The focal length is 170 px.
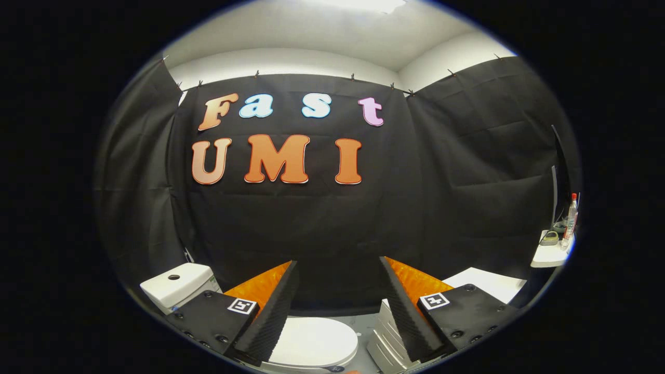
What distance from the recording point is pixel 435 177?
1.250m

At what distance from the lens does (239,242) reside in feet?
3.126

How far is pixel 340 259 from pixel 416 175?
0.963m

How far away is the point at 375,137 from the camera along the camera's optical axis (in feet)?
4.225

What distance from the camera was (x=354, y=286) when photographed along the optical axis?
107.4cm

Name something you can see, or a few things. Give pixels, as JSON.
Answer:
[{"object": "closed toilet lid", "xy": [314, 343]}]

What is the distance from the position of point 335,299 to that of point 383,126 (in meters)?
1.675

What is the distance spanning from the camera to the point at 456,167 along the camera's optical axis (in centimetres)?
110.2

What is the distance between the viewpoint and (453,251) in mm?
1018

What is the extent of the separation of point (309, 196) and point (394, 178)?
650 millimetres

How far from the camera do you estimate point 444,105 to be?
3.978 feet

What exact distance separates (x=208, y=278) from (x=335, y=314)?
107.3 centimetres

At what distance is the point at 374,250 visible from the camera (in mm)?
1112

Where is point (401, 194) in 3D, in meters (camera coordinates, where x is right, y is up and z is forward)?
(0.486, -0.001, 1.232)

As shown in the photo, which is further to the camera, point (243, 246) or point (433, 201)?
point (433, 201)

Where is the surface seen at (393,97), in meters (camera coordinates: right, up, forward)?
(0.603, 1.205, 1.513)

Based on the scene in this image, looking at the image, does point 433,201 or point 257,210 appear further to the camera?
point 433,201
